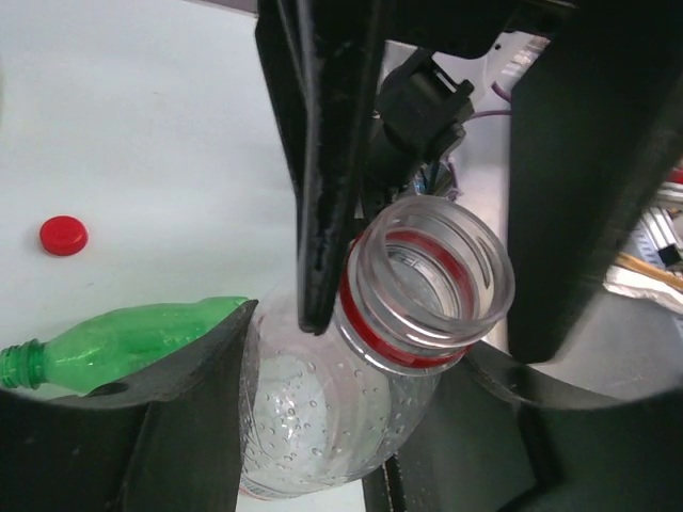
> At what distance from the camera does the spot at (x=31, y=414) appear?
I'd estimate 1.6 inches.
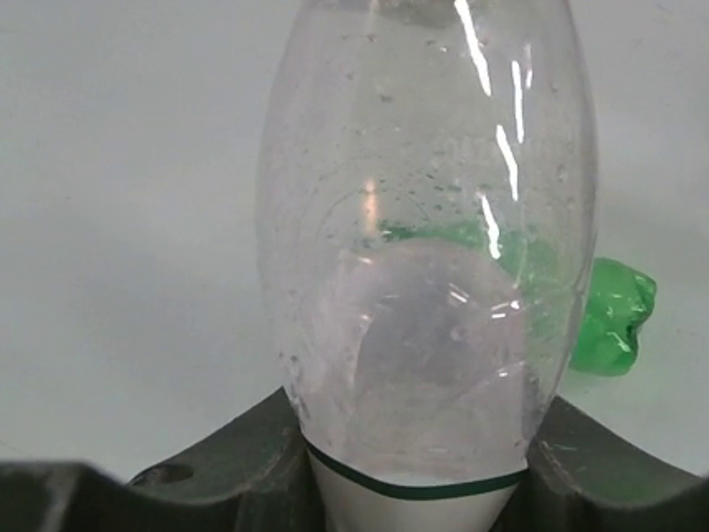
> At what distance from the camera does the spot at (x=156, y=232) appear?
I'd estimate 17.4 inches.
